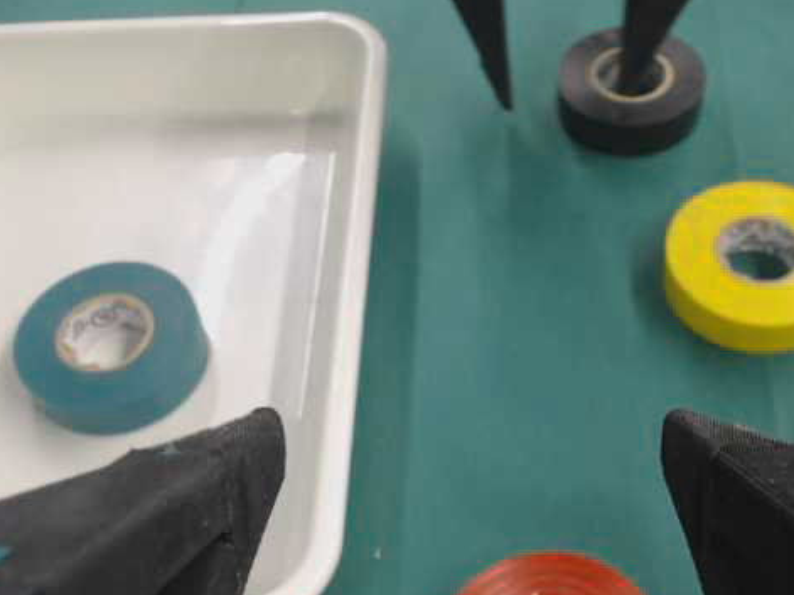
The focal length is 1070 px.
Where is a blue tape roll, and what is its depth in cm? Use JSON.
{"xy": [112, 346], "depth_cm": 42.9}
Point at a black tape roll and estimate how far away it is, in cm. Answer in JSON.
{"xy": [606, 120], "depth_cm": 46.9}
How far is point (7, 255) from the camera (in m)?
0.466
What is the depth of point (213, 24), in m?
0.483
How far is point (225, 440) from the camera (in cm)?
14.1
